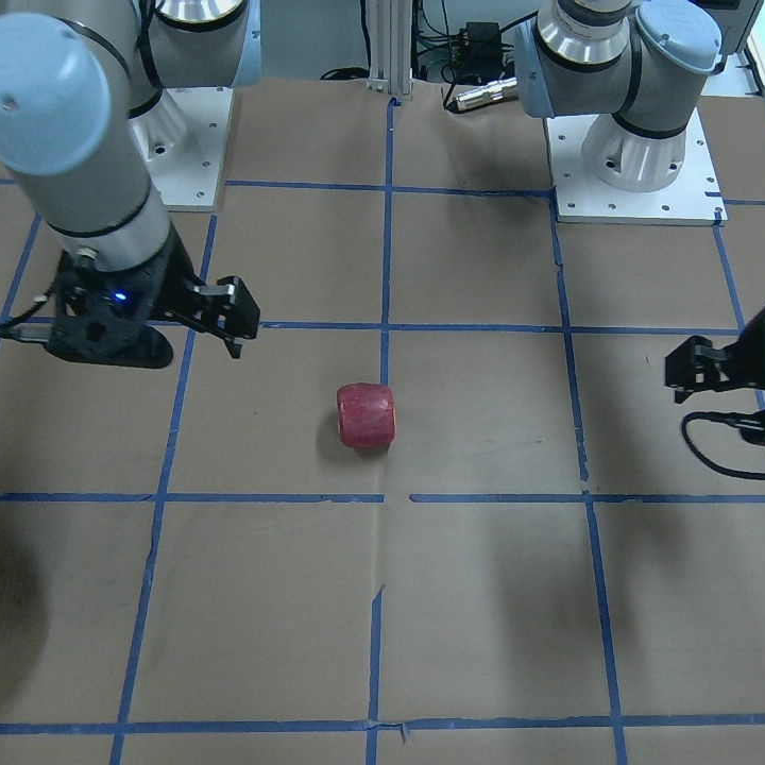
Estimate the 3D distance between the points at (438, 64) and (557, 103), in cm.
146.1
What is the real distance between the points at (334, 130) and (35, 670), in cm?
82.9
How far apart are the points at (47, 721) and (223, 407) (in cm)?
37.2
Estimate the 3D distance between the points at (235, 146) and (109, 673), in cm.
75.2
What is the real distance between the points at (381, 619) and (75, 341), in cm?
43.3
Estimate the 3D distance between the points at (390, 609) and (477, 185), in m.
0.63
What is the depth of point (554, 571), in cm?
82.0
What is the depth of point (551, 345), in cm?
96.4
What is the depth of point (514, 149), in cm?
114.4
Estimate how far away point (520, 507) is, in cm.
85.4
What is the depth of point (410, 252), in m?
1.03
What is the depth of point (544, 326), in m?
0.98
